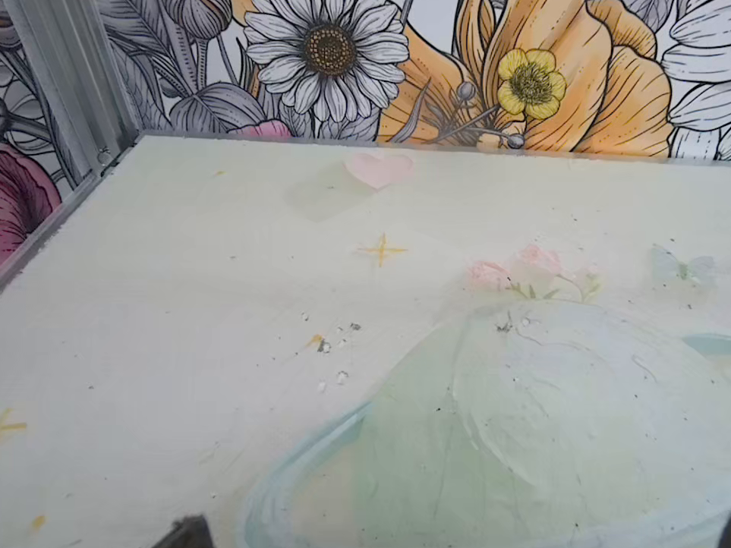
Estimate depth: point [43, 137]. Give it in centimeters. The depth is 44.5 centimetres.
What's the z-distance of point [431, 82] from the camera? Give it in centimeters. The camera is 42.7 centimetres from point [431, 82].
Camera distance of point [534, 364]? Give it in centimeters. Depth: 25.5 centimetres.
